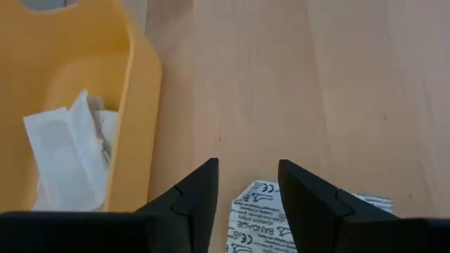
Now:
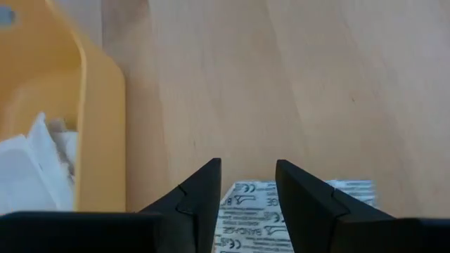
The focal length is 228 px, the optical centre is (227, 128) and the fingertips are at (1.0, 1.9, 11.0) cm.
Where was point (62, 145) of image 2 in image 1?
[99, 122]
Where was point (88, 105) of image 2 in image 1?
[131, 90]
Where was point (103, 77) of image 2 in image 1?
[145, 64]
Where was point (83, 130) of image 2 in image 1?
[123, 112]
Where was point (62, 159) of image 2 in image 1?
[98, 136]
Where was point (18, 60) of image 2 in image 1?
[71, 38]
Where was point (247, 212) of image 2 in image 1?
[263, 211]
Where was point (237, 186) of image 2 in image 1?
[256, 185]
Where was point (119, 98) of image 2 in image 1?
[156, 86]
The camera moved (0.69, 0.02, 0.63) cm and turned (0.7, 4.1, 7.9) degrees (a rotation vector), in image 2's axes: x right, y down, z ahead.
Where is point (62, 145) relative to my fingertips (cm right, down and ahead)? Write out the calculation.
Match in image 1: (99, 122)
Lens distortion: small
Without the rotation = (99, 122) rotated by (-0.7, -4.1, -7.9) degrees = (77, 144)
Shift in x = 77 - 62 = 15 px
Pixels from centre = 77 - 227 = -150 px
Depth = (focal length * move right - pixels from centre * move ahead) / shift = (228 * 0.69 - (-150) * 0.63) / 15 = (157.32 - (-94.5)) / 15 = 251.82 / 15 = 16.8 cm
Right of the camera ≈ -12.3 cm
Down from the camera ≈ 1.2 cm
From the fingertips = (right, down, depth) - fingertips = (-12.3, 1.2, 16.8) - (1.0, 1.9, 11.0) = (-13.3, -0.7, 5.8) cm
Would the fingertips close on that exact spot? no
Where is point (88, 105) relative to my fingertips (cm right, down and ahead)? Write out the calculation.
Match in image 1: (131, 90)
Lens distortion: small
Without the rotation = (131, 90) rotated by (-0.7, -4.1, -7.9) degrees = (107, 107)
Shift in x = 107 - 88 = 19 px
Pixels from centre = 107 - 227 = -120 px
Depth = (focal length * move right - pixels from centre * move ahead) / shift = (228 * 0.69 - (-120) * 0.63) / 19 = (157.32 - (-75.6)) / 19 = 232.92 / 19 = 12.3 cm
Right of the camera = (x - centre x) * depth / focal length = (88 - 227) * 12.3 / 228 = -7.5 cm
Down from the camera = (y - centre y) * depth / focal length = (105 - 128) * 12.3 / 228 = -1.2 cm
From the fingertips = (right, down, depth) - fingertips = (-7.5, -1.2, 12.3) - (1.0, 1.9, 11.0) = (-8.5, -3.1, 1.3) cm
Would the fingertips close on that exact spot? no
